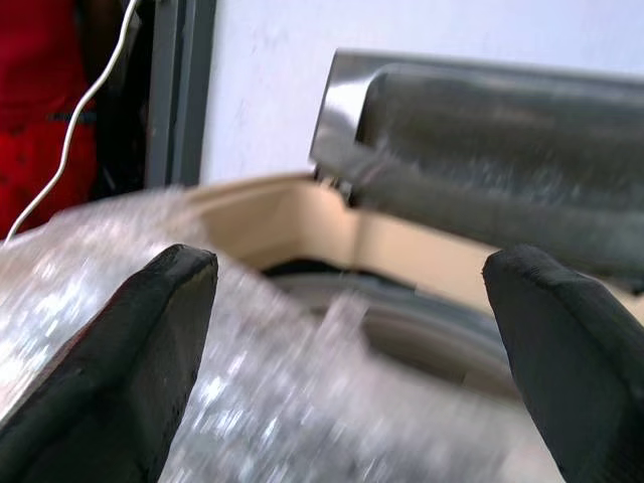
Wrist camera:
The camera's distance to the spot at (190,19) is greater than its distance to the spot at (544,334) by 646 millimetres.
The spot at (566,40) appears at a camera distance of 476 millimetres.
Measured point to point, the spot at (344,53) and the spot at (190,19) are 421 millimetres apart.
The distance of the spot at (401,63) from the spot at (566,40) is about 216 millimetres.
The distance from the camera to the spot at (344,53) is 445 millimetres.
